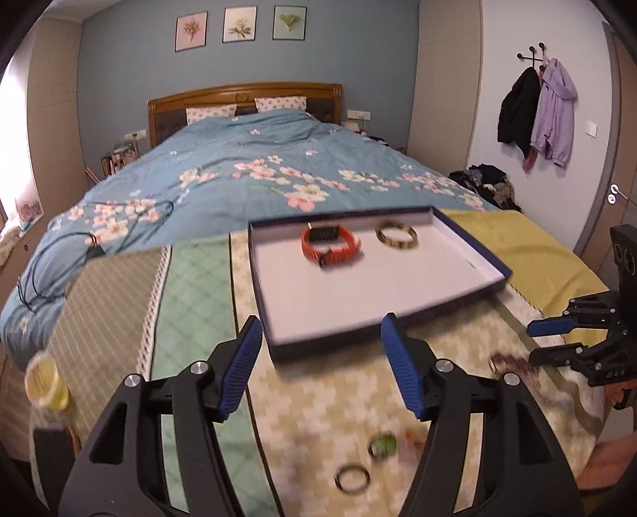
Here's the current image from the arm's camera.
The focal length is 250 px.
Q: The blue floral cover at (224, 173) is the goal: which vertical direction on screen gets the box at (313, 309) there?
A: up
Q: Imagine sliding the orange watch at (319, 234) to where the box at (313, 309) is: how far left/right, up/down and forward/back does it go, by the camera's axes? Report lengths in meters. A rough figure will do.
A: 0.01 metres left, 0.08 metres down and 0.09 metres back
Q: From the camera's point of view, does the box at (313, 309) need to move closer or farther to get to the blue floral cover at (224, 173)?
A: farther
Q: Would the gripper, opening to 0.04 metres, be wide enough for the orange watch? (yes/no)
A: no
